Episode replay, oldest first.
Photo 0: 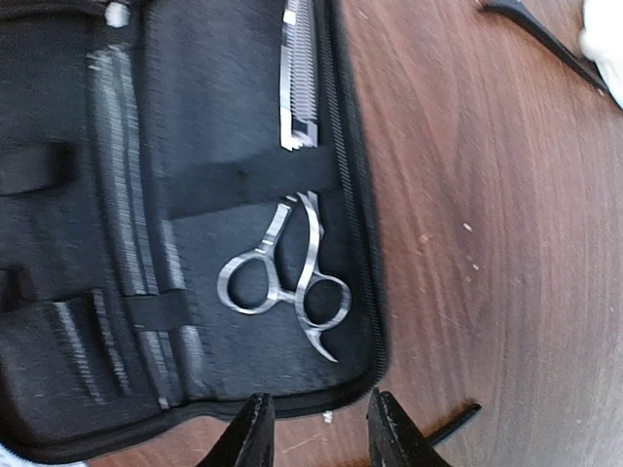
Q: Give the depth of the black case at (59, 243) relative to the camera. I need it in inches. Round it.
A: Approximately 4 inches.
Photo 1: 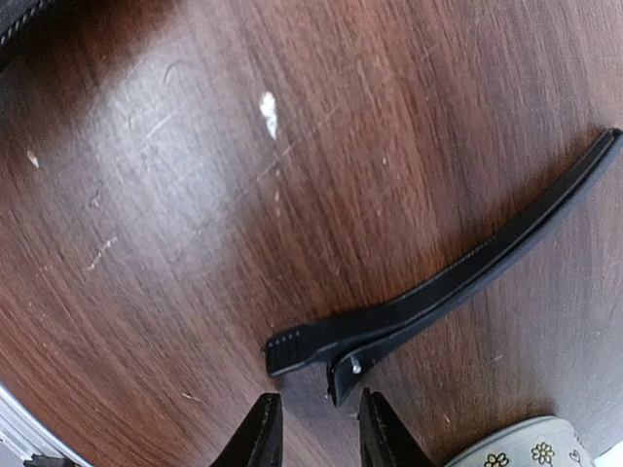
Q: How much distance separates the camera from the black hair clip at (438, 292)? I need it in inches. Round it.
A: Approximately 3 inches.
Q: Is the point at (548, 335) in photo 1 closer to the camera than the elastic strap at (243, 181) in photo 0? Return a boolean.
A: True
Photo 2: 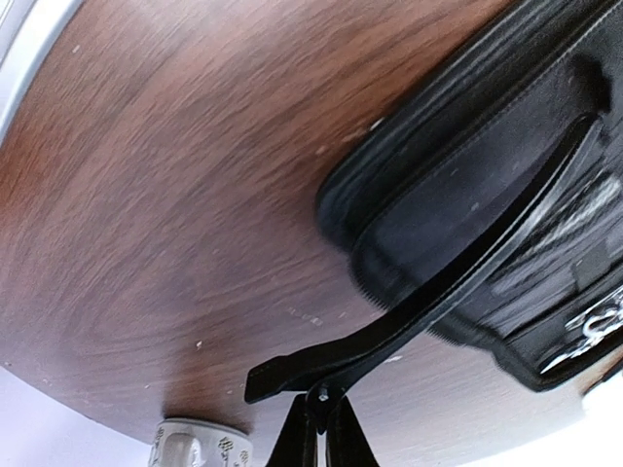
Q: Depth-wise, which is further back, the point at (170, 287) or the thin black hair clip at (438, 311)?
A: The point at (170, 287).
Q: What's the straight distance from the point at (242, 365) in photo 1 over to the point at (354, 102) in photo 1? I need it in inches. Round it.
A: Approximately 3 inches.
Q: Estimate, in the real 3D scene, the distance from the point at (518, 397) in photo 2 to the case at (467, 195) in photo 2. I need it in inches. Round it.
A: Approximately 9 inches.
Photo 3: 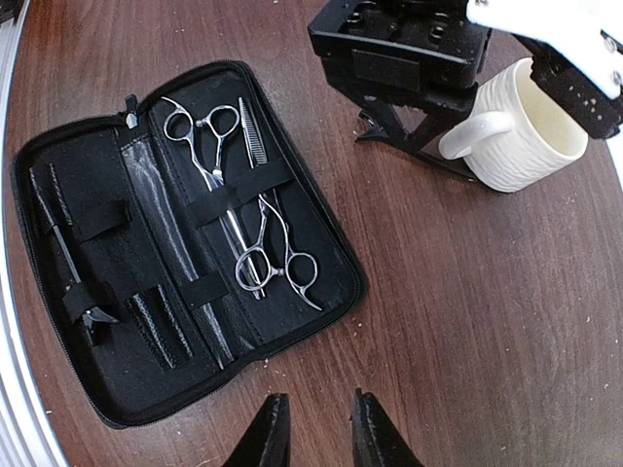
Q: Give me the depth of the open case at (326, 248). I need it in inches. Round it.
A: Approximately 9 inches.
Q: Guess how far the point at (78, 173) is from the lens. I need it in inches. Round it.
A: Approximately 8 inches.
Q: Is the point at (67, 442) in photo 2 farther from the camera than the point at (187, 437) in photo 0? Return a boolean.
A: True
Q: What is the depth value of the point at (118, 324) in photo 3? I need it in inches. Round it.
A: Approximately 7 inches.
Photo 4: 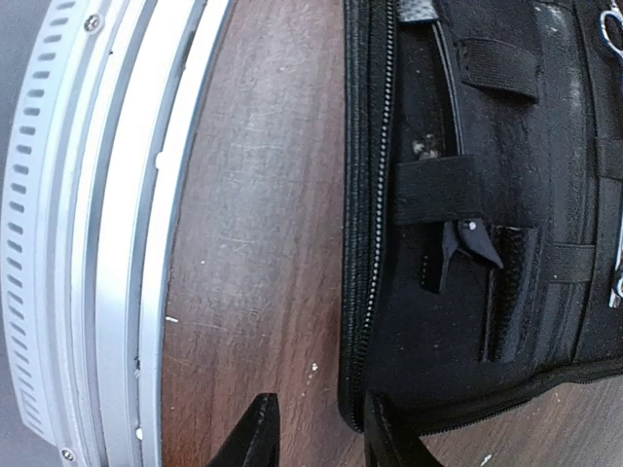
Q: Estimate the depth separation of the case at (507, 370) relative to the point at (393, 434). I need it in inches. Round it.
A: Approximately 2 inches.
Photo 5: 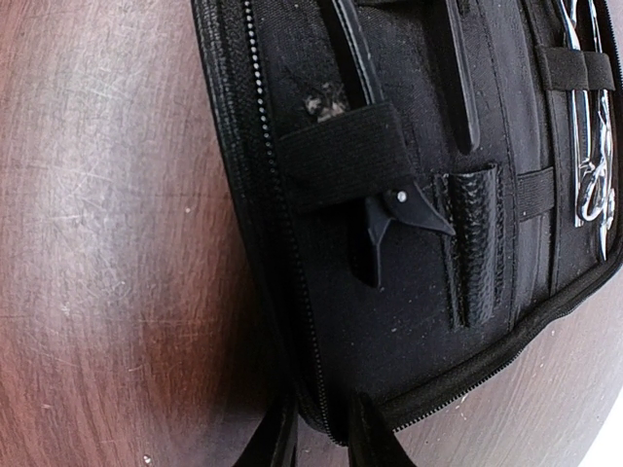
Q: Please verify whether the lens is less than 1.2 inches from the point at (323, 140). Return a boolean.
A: False
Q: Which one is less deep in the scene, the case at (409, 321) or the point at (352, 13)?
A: The point at (352, 13).
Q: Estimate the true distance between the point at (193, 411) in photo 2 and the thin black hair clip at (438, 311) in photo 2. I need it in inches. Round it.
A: Approximately 9 inches.
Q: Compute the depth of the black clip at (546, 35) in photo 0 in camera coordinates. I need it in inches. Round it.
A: Approximately 5 inches.
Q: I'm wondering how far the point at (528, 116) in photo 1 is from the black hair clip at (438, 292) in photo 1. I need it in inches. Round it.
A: Approximately 2 inches.
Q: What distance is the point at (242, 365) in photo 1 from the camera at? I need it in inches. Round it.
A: Approximately 4 inches.
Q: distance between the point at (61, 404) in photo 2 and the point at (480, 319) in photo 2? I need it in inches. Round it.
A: Approximately 17 inches.
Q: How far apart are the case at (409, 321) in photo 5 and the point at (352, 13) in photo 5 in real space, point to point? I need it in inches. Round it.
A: Approximately 4 inches.
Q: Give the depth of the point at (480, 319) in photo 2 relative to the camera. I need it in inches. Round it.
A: Approximately 5 inches.
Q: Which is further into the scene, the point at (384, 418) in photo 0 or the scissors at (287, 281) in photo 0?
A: The scissors at (287, 281) in photo 0.
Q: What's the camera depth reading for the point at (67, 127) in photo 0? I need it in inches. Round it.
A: Approximately 4 inches.
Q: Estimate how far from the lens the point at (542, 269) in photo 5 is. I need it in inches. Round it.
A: Approximately 5 inches.
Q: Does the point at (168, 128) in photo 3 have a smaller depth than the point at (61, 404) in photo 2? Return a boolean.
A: True
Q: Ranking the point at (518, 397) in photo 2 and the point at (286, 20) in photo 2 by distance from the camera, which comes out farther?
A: The point at (518, 397) in photo 2.
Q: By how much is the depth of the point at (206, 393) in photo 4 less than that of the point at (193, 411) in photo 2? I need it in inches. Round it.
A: 3 inches.
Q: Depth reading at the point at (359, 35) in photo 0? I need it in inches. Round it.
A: Approximately 5 inches.
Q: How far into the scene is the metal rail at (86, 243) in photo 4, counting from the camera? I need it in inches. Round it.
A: Approximately 5 inches.
